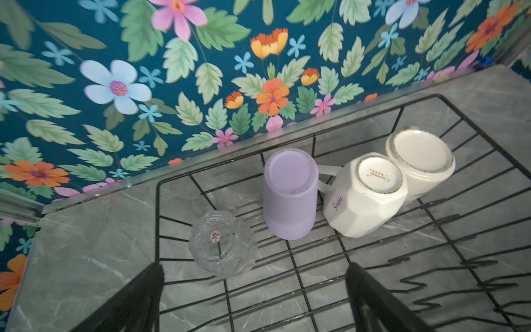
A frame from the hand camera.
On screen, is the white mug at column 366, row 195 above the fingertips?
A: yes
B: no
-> A: yes
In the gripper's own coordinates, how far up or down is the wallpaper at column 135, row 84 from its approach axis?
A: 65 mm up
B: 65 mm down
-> A: 65 mm up
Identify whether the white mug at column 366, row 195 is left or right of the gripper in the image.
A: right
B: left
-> A: right
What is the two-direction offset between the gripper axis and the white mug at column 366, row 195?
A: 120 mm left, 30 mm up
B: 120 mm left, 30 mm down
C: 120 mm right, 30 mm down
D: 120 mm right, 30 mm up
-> C: 120 mm right, 30 mm down
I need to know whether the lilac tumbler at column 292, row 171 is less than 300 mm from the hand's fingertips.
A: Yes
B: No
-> A: Yes
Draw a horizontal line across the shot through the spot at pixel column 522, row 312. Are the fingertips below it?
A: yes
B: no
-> B: no
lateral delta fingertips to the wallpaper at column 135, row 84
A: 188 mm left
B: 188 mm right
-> A: 188 mm left
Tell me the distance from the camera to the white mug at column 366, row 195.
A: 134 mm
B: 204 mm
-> B: 204 mm
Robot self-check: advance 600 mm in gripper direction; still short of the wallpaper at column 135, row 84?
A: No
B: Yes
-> A: No
